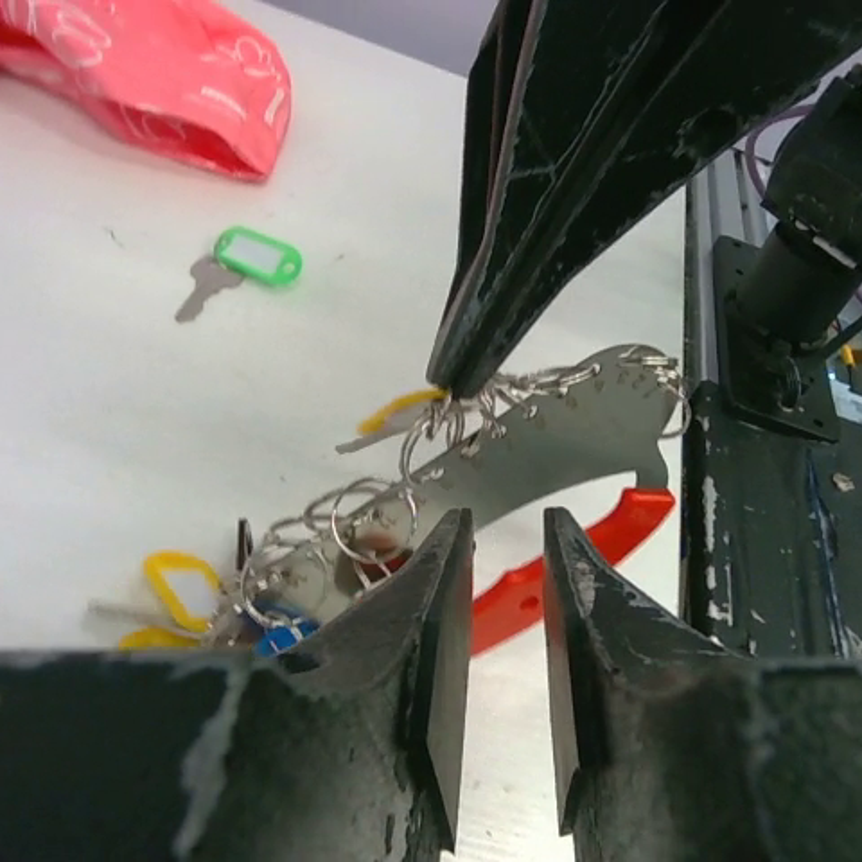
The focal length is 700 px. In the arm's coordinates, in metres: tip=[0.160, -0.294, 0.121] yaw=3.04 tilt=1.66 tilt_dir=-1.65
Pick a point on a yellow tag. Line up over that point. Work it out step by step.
Yellow tag: pixel (180, 579)
Going straight down, the gripper lands at: (418, 729)
Gap right in the image ~ -0.087 m
Gap up in the image ~ 0.042 m
Image right, in the arm's axes = (cos(yaw), sin(yaw)) = (cos(3.04), sin(3.04)) = (-0.995, 0.101)
Image up, in the arm's axes = (-sin(yaw), cos(yaw)) = (-0.101, -0.995)
Move = gap right * image right + gap up * image up = -0.087 * (-0.995, 0.101) + 0.042 * (-0.101, -0.995) = (0.082, -0.051) m
Target = tip + move = (0.160, -0.294) + (0.082, -0.051) = (0.242, -0.345) m
Distance to move = sqrt(0.082**2 + (-0.051)**2) = 0.097 m
Lined up to begin with (within 0.02 m)? 0.097 >= 0.02, so no
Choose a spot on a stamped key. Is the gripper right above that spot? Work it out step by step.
Stamped key: pixel (212, 277)
Going straight down, the gripper lands at: (418, 729)
Gap right in the image ~ -0.123 m
Gap up in the image ~ 0.208 m
Image right, in the arm's axes = (cos(yaw), sin(yaw)) = (cos(3.04), sin(3.04)) = (-0.995, 0.101)
Image up, in the arm's axes = (-sin(yaw), cos(yaw)) = (-0.101, -0.995)
Move = gap right * image right + gap up * image up = -0.123 * (-0.995, 0.101) + 0.208 * (-0.101, -0.995) = (0.101, -0.219) m
Target = tip + move = (0.160, -0.294) + (0.101, -0.219) = (0.261, -0.513) m
Distance to move = sqrt(0.101**2 + (-0.219)**2) = 0.241 m
Lined up (within 0.02 m)? 0.241 >= 0.02, so no
